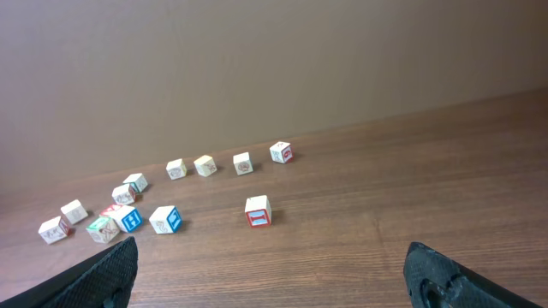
The sketch cube at pixel [104, 230] sits 0.438 metres from the gripper's fingertips.
